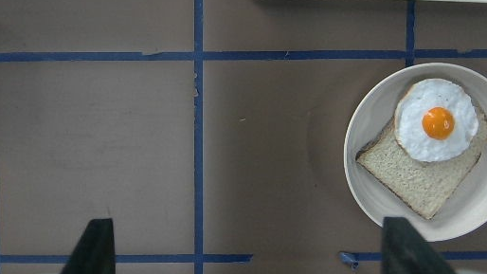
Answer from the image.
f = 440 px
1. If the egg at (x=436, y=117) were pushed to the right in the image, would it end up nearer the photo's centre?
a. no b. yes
a
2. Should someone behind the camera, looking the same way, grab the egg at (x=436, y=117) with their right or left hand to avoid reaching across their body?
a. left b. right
b
